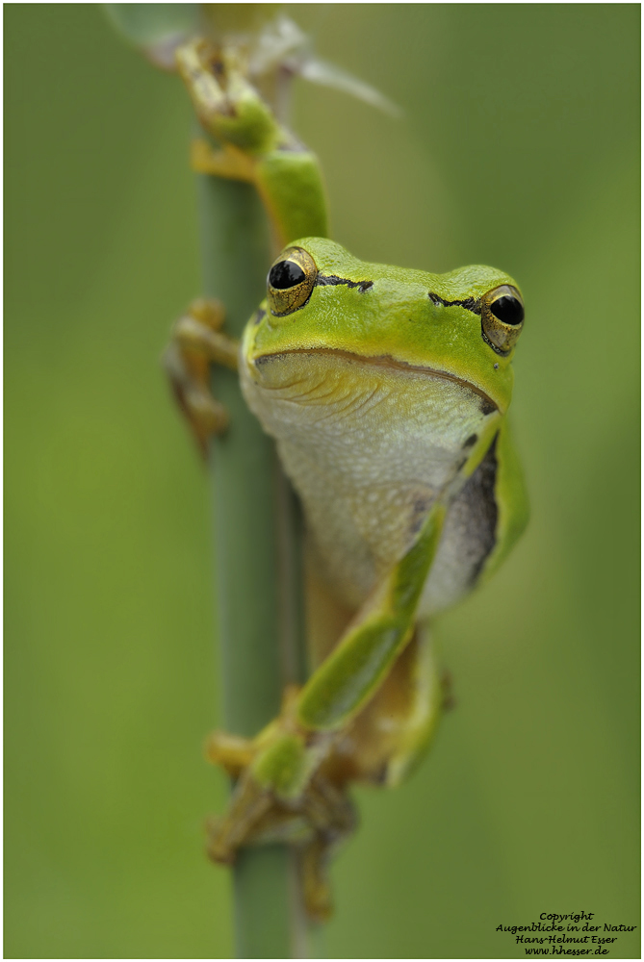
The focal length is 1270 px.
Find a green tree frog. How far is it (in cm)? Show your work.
Pixel: (357, 473)
Endpoints: (229, 56), (323, 911)
Size in pixels = √((323 − 229)² + (911 − 56)²) = 860 px
Actual size ≈ 5.2 cm
Depth = focal length × actual size ÷ size in pixels = 1270 × 5.2 ÷ 860 = 7.7 cm
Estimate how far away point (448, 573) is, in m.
0.082
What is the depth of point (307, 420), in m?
0.072
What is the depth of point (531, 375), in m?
0.097
